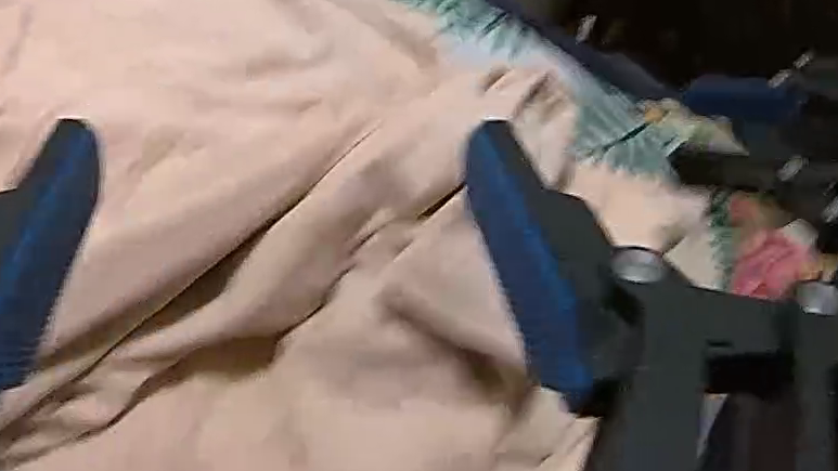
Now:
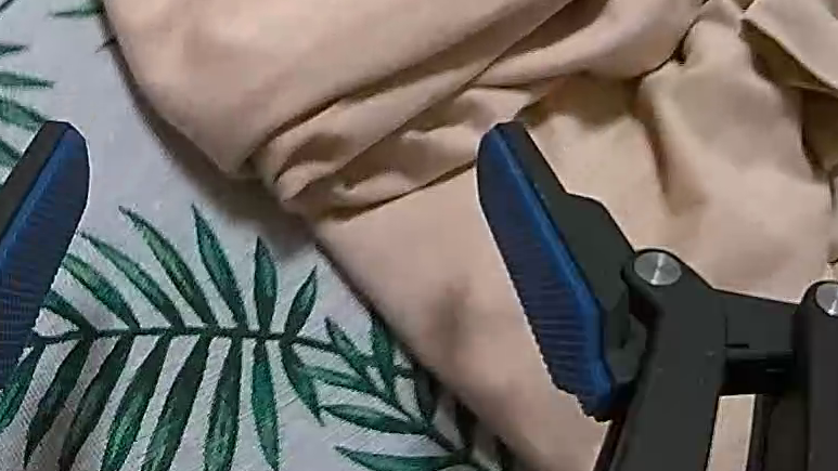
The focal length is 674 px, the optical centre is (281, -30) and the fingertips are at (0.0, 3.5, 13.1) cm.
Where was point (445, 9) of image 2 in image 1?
[60, 312]
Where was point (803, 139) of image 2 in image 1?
[464, 373]
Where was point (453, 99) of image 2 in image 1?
[79, 379]
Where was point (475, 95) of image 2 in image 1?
[107, 371]
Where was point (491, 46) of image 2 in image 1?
[110, 335]
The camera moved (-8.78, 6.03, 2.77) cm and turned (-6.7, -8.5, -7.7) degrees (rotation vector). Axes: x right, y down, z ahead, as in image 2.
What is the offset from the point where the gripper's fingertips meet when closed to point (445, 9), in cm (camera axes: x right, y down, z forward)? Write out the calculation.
Same point in image 1: (60, 312)
Lens distortion: too large to triangulate
Depth by eye ≈ 15.8 cm
Right of the camera = (x - centre x) × depth / focal length = (445 - 281) × 15.8 / 674 = 3.8 cm
Down from the camera = (y - centre y) × depth / focal length = (9 - (-30)) × 15.8 / 674 = 0.9 cm
From the fingertips = (right, down, depth) - fingertips = (3.8, 0.9, 15.8) - (0.0, 3.5, 13.1) = (3.8, -2.6, 2.7) cm
Between the fingers? no
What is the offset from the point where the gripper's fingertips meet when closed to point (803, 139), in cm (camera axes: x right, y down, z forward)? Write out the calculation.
Same point in image 1: (464, 373)
Lens distortion: too large to triangulate
Depth by eye ≈ 14.8 cm
Right of the camera ≈ 15.3 cm
Down from the camera ≈ 4.9 cm
From the fingertips = (right, down, depth) - fingertips = (15.3, 4.9, 14.8) - (0.0, 3.5, 13.1) = (15.3, 1.4, 1.7) cm
Between the fingers? no
